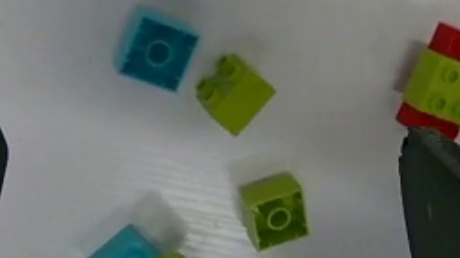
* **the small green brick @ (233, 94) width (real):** 3.1 cm
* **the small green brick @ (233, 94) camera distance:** 35.3 cm
